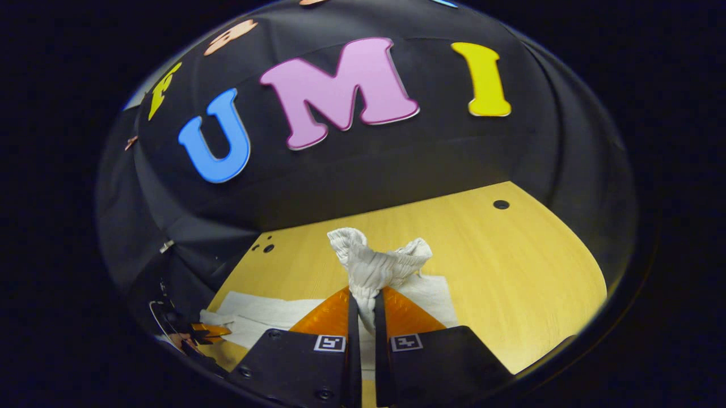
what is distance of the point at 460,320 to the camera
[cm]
21 cm
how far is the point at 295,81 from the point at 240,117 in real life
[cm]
20 cm
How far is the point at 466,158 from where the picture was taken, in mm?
461 mm
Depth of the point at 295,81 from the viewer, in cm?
32 cm
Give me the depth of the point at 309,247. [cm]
54 cm
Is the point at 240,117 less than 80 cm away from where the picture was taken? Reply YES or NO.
YES
